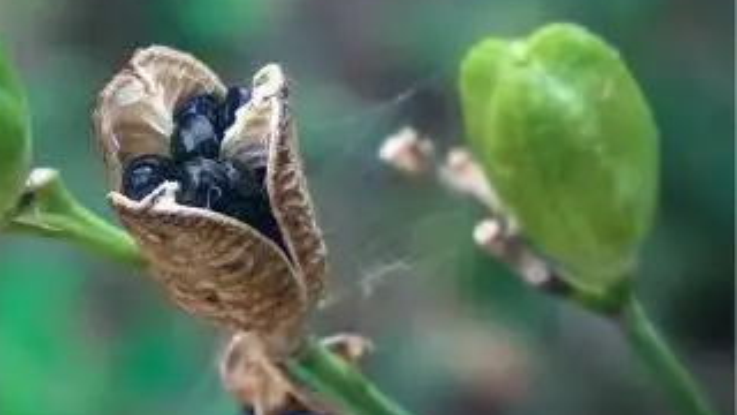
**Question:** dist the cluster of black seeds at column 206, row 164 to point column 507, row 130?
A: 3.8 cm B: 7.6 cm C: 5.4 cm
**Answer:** A

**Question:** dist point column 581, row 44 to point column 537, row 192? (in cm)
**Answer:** 1.3 cm

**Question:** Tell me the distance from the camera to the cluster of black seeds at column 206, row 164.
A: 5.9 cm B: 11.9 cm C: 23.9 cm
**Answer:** C

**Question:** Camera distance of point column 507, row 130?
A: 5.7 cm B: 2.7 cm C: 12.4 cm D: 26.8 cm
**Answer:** D

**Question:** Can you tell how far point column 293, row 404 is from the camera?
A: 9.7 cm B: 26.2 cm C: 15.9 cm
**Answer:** B

